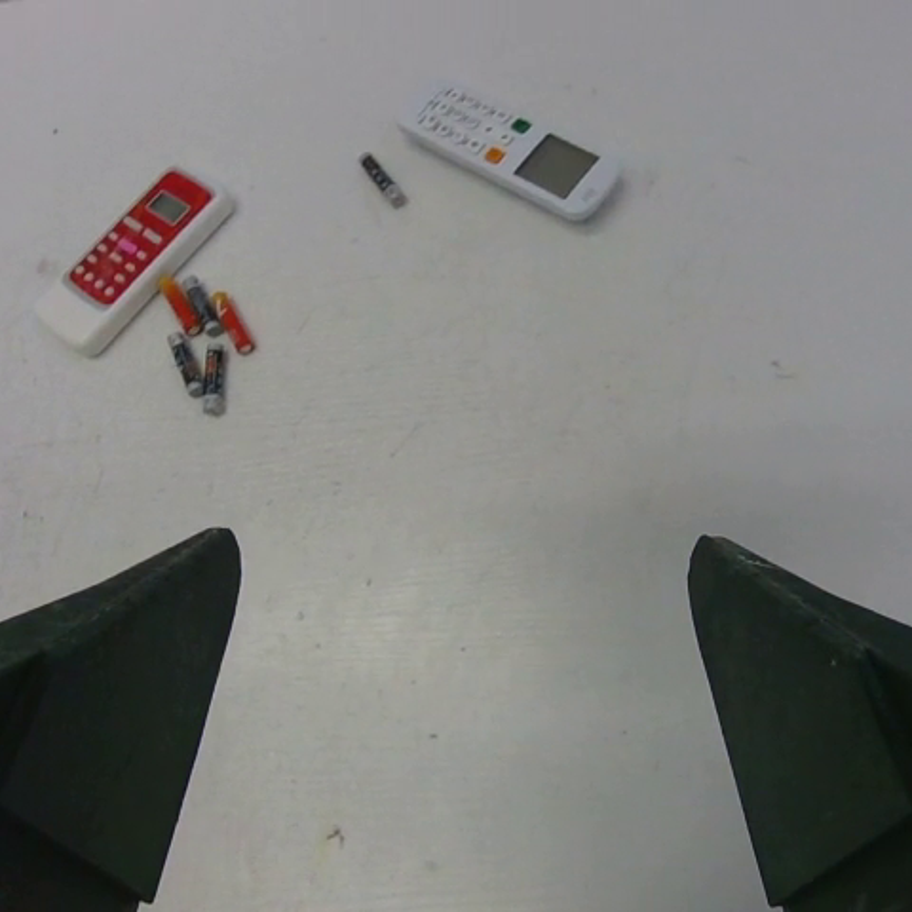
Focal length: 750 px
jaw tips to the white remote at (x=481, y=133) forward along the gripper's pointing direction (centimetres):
34.5
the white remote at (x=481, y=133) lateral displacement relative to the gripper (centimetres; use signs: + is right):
0.7
